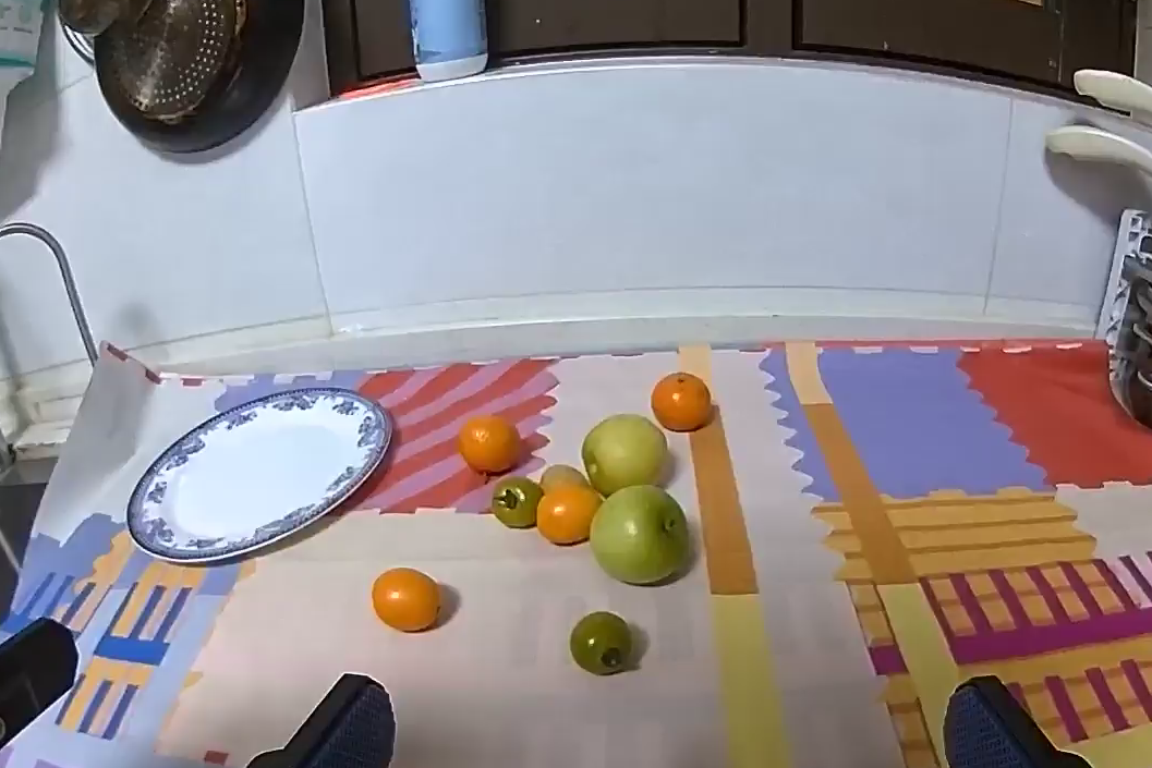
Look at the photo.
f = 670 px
[INFO] width of the large apple at (638,524): 2 in.
[INFO] the round blue-and-white patterned china plate at (268,465)/the large apple at (638,524) farther from lens: The round blue-and-white patterned china plate.
[INFO] estimated depth of the green fruit at (626,451): 15 in.
